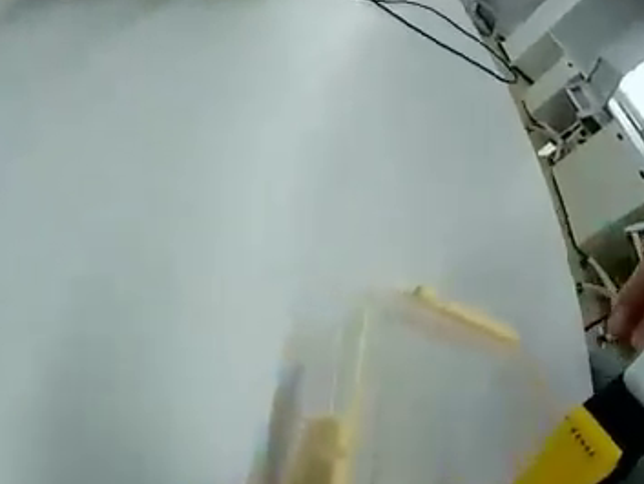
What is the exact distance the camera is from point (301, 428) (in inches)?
6.66

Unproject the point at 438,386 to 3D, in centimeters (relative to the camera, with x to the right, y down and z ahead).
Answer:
(7.1, 8.7, 21.6)

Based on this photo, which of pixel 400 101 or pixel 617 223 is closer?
pixel 400 101

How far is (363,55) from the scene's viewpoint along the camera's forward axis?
0.408 metres

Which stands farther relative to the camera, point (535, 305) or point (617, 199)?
point (617, 199)

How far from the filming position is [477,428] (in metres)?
0.211

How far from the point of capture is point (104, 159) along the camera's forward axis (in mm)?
203

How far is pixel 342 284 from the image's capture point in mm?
226

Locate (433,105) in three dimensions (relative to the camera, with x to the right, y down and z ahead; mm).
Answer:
(121, -162, 414)

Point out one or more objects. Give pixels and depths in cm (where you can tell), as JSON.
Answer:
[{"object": "white table", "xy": [123, 232], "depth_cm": 18.5}, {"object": "clear container", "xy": [405, 470]}]

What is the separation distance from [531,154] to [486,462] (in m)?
0.448

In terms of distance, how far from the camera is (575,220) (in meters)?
2.167

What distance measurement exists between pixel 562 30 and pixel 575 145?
2.016 m

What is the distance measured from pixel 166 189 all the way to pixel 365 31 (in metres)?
0.374

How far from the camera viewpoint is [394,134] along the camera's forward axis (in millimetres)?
339

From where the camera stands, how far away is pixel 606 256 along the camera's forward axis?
201.4 cm

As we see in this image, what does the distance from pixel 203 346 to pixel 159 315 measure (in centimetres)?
2.6

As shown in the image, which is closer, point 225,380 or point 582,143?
point 225,380
